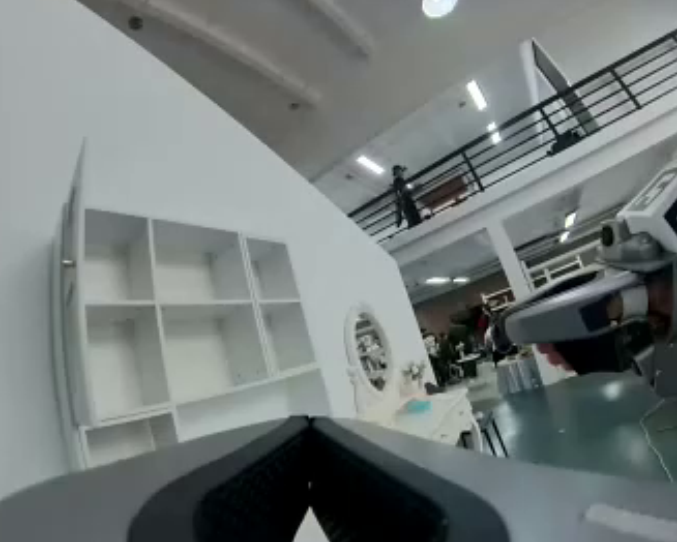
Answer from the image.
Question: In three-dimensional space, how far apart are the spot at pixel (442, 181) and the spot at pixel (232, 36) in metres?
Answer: 4.12

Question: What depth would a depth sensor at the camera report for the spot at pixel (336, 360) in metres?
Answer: 1.83

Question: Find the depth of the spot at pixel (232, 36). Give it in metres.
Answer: 3.90

